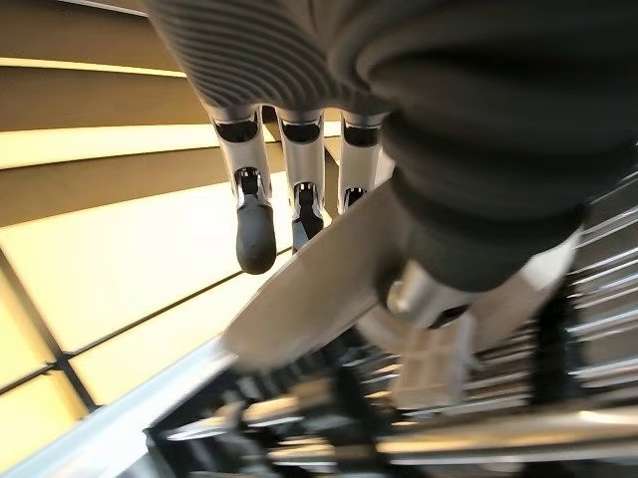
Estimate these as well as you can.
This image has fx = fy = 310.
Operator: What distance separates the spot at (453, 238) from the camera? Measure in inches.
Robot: ~2.4in
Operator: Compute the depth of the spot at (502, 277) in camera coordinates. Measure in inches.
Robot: ~2.6in
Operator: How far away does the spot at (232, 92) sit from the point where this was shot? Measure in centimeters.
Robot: ~8.0cm
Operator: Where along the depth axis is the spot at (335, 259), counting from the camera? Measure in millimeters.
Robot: ~87mm
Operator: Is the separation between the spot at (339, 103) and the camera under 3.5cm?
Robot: no
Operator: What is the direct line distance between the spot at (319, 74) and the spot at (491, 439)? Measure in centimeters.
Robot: ~9.4cm
